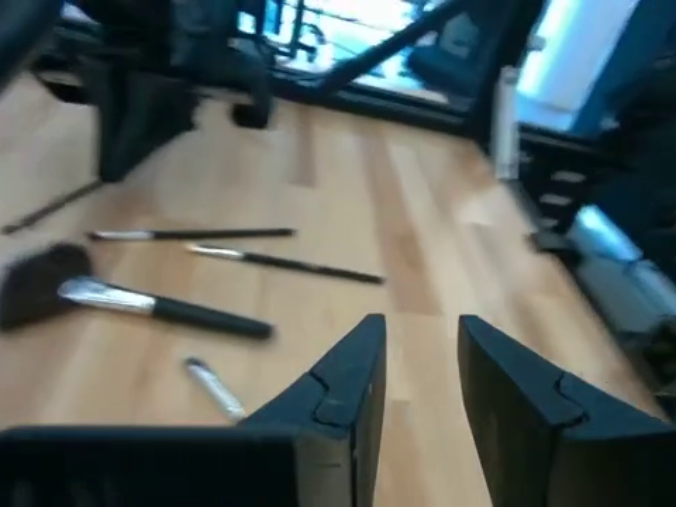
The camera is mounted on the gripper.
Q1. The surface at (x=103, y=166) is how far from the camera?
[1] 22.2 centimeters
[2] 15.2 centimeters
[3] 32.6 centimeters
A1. 3

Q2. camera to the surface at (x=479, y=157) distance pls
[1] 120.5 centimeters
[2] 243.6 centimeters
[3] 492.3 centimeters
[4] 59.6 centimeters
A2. 4

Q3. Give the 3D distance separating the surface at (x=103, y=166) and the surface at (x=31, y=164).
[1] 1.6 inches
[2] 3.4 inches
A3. 2

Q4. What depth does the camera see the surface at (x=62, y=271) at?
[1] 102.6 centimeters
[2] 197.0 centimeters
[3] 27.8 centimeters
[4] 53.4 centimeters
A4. 3

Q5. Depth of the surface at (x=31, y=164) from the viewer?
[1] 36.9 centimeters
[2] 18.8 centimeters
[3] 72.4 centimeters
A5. 1

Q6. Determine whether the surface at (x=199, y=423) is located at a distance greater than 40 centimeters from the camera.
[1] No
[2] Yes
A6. 1

